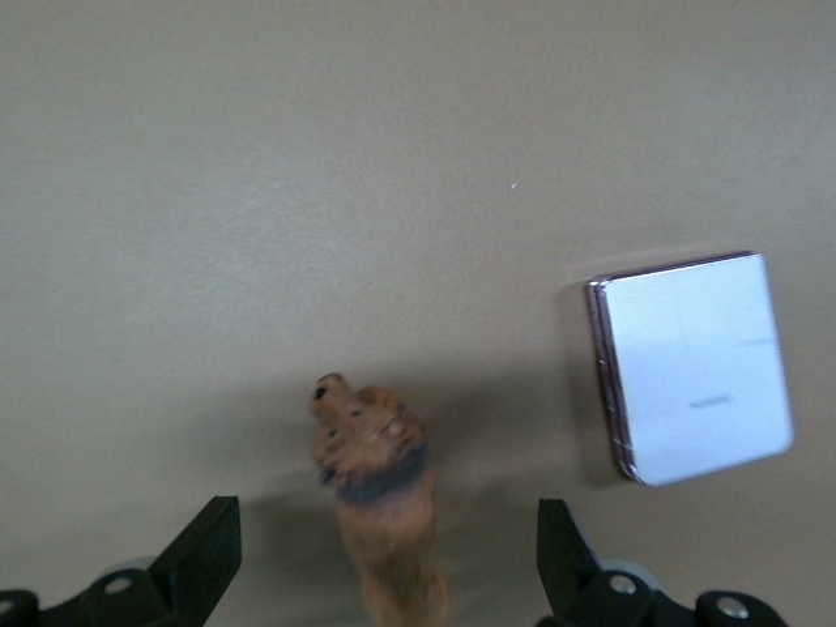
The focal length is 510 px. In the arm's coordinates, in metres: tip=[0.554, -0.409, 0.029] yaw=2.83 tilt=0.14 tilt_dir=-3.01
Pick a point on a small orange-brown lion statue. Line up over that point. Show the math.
Small orange-brown lion statue: at (370, 444)
Spot straight below the gripper: (390, 510)
Error right in the picture ≈ -0.006 m
Error up in the picture ≈ 0.025 m
Picture right, in the arm's axes = (cos(yaw), sin(yaw)) = (cos(2.83), sin(2.83)) = (-0.952, 0.307)
Picture up, in the arm's axes = (-sin(yaw), cos(yaw)) = (-0.307, -0.952)
Move = error right × picture right + error up × picture up = -0.006 × (-0.952, 0.307) + 0.025 × (-0.307, -0.952) = (-0.002, -0.026) m
Target = tip + move = (0.554, -0.409) + (-0.002, -0.026) = (0.552, -0.435) m
Length of the move = √((-0.002)² + (-0.026)²) = 0.026 m
Already lined up (within 0.02 m)? 0.026 ≥ 0.02, so no
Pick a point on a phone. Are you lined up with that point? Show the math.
Phone: at (686, 336)
Spot straight below the gripper: (390, 510)
Error right in the picture ≈ 0.125 m
Error up in the picture ≈ 0.051 m
Picture right, in the arm's axes = (cos(yaw), sin(yaw)) = (cos(2.83), sin(2.83)) = (-0.952, 0.307)
Picture up, in the arm's axes = (-sin(yaw), cos(yaw)) = (-0.307, -0.952)
Move = error right × picture right + error up × picture up = 0.125 × (-0.952, 0.307) + 0.051 × (-0.307, -0.952) = (-0.135, -0.010) m
Target = tip + move = (0.554, -0.409) + (-0.135, -0.010) = (0.419, -0.419) m
Length of the move = √((-0.135)² + (-0.010)²) = 0.135 m
Lined up (within 0.02 m)? 0.135 ≥ 0.02, so no
